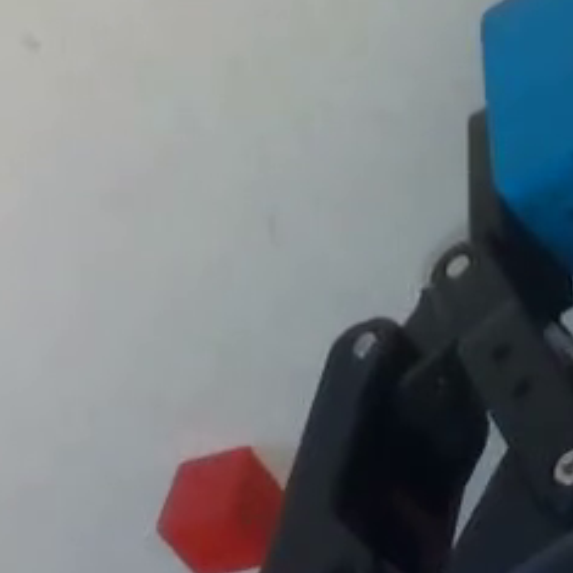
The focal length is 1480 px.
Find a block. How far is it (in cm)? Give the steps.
Pixel: (220, 505)
Opposite edges: (206, 455), (235, 571)
Span in pixels = sqrt((235 - 206)**2 + (571 - 455)**2) = 120 px
Real span ~ 4.0 cm
Distance from the camera = focal length * real span / span in pixels = 1480 * 4.0 / 120 = 49.3 cm
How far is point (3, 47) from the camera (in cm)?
41.1
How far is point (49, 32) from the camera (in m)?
0.406
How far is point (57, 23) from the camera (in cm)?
40.4
